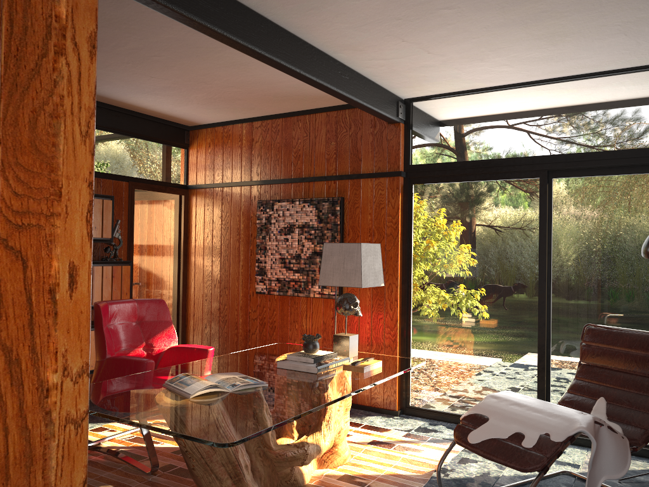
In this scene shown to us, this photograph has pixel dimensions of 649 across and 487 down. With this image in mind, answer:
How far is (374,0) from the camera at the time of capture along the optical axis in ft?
9.28

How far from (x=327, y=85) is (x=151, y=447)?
2.45 metres

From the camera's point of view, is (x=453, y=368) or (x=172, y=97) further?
(x=172, y=97)

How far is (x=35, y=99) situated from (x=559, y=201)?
12.6 ft

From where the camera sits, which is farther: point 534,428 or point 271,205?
point 271,205

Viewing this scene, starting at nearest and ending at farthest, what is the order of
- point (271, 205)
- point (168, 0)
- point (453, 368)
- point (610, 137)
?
point (168, 0)
point (610, 137)
point (453, 368)
point (271, 205)

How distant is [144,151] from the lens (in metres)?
5.35

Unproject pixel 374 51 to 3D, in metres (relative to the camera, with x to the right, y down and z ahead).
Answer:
(0.31, -1.21, 3.55)

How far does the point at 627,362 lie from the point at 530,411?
838 mm

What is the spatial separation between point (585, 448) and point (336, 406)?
1802 mm

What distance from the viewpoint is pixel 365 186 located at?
15.5 ft

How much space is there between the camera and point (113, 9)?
2.99 m

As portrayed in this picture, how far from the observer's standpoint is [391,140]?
460 cm

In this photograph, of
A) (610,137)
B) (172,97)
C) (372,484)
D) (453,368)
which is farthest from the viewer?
(172,97)

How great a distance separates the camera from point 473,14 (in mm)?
2974

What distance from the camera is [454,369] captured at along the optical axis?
172 inches

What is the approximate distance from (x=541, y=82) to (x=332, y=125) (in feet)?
5.66

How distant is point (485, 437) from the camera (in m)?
2.78

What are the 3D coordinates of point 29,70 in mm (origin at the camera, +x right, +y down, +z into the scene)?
(-427, -250, 813)

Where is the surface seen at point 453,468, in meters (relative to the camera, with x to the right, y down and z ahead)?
(0.79, 1.37, 3.43)

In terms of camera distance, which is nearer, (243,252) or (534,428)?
(534,428)

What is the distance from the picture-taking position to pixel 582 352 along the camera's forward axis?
11.4 ft

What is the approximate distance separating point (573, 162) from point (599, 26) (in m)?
1.06
